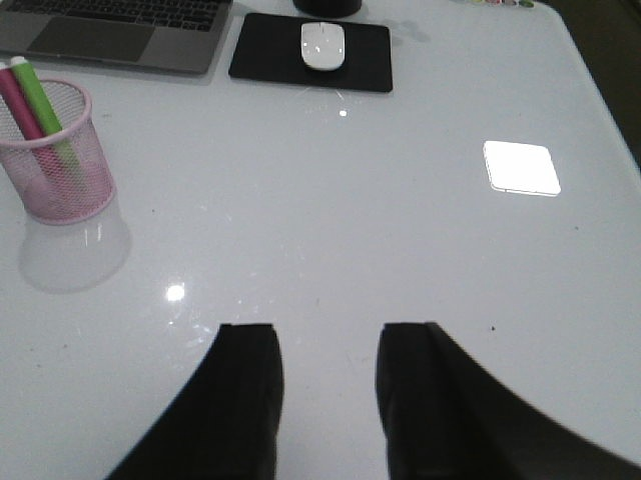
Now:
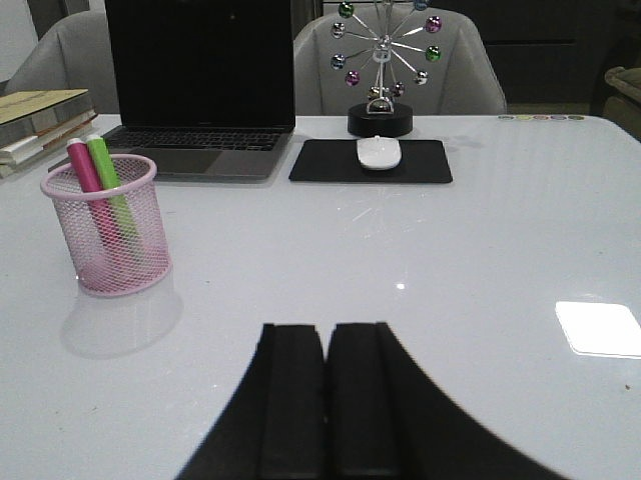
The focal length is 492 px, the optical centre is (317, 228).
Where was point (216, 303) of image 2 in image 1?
[164, 234]
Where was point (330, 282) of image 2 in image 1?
[270, 213]
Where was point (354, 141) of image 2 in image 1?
[298, 22]
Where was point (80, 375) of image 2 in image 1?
[46, 311]
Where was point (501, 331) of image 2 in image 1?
[411, 270]
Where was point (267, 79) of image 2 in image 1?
out of view
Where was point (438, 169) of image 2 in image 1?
[381, 72]
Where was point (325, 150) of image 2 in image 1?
[267, 34]
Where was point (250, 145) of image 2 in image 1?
[186, 20]
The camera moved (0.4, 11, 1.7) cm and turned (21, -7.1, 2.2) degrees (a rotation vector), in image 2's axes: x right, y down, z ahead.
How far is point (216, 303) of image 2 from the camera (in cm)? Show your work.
In image 1: (164, 234)
Lens distortion: small
Without the rotation = (164, 234) rotated by (-21, 7.1, -2.2) degrees = (224, 426)
Shift in y = 426 - 303 = 123 px
Pixels from centre = 426 - 228 = 198 px
Depth = (focal length * move down - pixels from centre * move ahead) / shift = (492 * 11 - 198 * 1.7) / 123 = (5412 - 336.6) / 123 = 5075.4 / 123 = 41.3 cm
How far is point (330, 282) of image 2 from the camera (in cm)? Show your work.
In image 1: (270, 213)
Lens distortion: small
Without the rotation = (270, 213) rotated by (-21, 7.1, -2.2) degrees = (334, 400)
Shift in y = 400 - 282 = 118 px
Pixels from centre = 400 - 228 = 172 px
Depth = (focal length * move down - pixels from centre * move ahead) / shift = (492 * 11 - 172 * 1.7) / 118 = (5412 - 292.4) / 118 = 5119.6 / 118 = 43.4 cm
